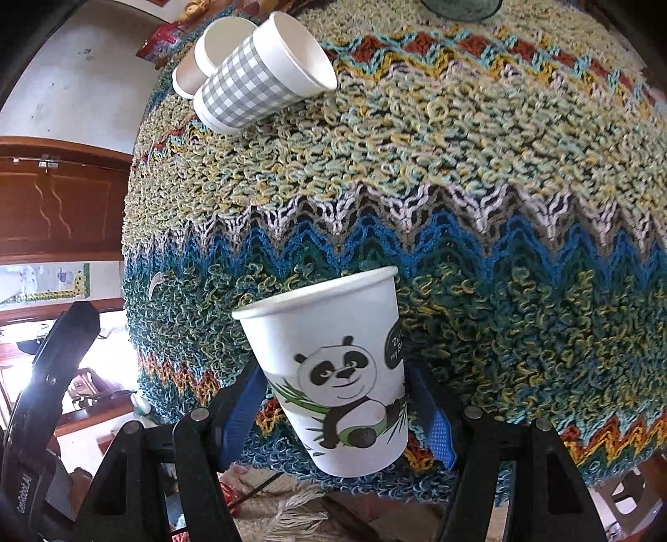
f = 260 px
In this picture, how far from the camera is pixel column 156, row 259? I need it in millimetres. 228 millimetres.
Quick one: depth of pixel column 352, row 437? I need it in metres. 0.091 metres.
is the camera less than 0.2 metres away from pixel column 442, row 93 Yes.
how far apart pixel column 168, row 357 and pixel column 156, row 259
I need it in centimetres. 10.8 centimetres.
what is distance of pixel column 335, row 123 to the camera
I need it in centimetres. 14.0 centimetres.
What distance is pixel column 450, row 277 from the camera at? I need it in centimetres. 12.3 centimetres.
